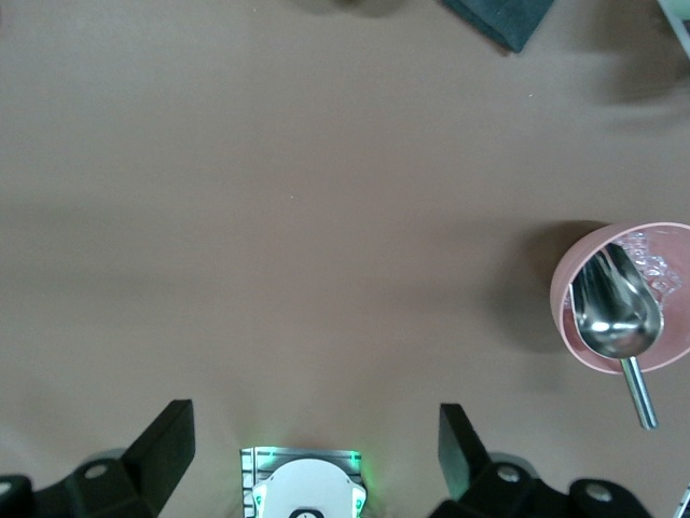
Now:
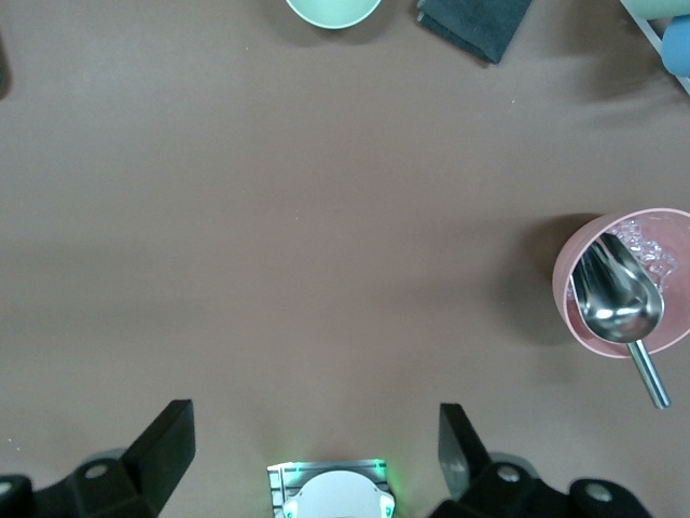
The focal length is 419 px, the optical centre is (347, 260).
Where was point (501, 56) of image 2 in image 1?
[524, 45]
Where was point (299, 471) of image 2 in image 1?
[272, 455]
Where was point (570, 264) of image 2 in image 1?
[571, 273]
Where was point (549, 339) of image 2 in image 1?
[540, 346]
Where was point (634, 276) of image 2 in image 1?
[635, 291]
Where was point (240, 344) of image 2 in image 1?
[223, 322]
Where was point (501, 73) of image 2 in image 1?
[521, 64]
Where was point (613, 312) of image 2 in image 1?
[610, 326]
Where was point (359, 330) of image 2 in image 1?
[346, 319]
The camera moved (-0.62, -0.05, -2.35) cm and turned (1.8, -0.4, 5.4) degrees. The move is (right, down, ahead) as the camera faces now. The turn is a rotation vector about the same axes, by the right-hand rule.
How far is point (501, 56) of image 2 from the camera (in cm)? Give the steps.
Same point in image 1: (524, 45)
Lens distortion: small
Corrected for the turn = (524, 45) rotated by (-1.8, 0.4, -5.4) degrees = (504, 45)
Parallax in y = 45 − 56 = -11 px
Pixels from centre = 45 − 260 = -215 px
Depth = (focal length × move down − pixels from centre × move ahead) / parallax = (419 × (-0.05) − (-215) × (-2.35)) / (-11) = (-20.95 − 505.25) / (-11) = -526.2 / (-11) = 47.8 cm
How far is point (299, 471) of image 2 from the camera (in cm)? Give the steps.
Same point in image 1: (272, 455)
Lens distortion: small
Corrected for the turn = (272, 455) rotated by (-1.8, 0.4, -5.4) degrees = (293, 477)
Parallax in x = 293 − 299 = -6 px, too small to triangulate
Estimated depth ≈ 68.6 cm
